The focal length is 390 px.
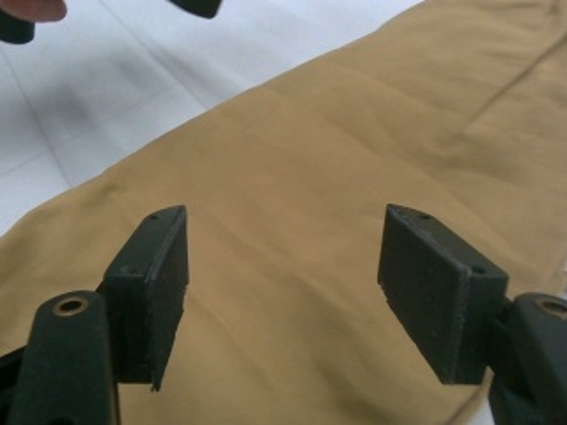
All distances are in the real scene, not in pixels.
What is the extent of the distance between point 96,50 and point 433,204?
26.6 centimetres

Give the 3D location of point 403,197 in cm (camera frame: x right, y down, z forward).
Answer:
(4.9, -0.6, 16.4)

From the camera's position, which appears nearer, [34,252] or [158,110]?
[34,252]

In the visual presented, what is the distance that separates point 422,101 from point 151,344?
147mm

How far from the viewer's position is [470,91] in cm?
16.4

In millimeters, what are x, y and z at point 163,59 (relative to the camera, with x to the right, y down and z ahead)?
(-86, -110, 268)

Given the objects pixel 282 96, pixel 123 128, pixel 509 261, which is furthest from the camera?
pixel 123 128

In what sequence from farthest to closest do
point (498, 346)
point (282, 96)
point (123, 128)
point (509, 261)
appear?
point (123, 128) → point (282, 96) → point (509, 261) → point (498, 346)

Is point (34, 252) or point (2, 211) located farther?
point (2, 211)

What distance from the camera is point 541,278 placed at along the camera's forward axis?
0.152 m

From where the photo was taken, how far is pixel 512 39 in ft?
0.548

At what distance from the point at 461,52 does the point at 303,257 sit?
110mm

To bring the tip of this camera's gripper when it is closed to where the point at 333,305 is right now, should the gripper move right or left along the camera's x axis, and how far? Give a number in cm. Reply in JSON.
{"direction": "right", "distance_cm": 2.1}

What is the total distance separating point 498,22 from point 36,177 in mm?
245

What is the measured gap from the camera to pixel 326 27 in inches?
10.74

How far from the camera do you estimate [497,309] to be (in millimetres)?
69

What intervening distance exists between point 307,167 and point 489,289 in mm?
111

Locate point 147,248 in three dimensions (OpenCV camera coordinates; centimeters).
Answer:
(-2.7, 0.7, 7.6)

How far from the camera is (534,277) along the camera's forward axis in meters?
0.152

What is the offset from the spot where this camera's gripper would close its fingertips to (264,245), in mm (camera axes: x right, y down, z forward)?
(-7, 8, 51)

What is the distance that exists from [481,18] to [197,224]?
15.2 cm

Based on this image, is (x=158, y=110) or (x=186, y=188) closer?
(x=186, y=188)

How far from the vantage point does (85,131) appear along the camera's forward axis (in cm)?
23.1

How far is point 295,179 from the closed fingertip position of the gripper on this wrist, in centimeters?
6.3

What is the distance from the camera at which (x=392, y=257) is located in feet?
0.308

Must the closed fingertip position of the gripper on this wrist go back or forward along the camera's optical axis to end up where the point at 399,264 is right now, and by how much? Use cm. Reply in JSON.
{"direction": "back", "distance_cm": 2.2}

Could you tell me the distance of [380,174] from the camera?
0.547 feet
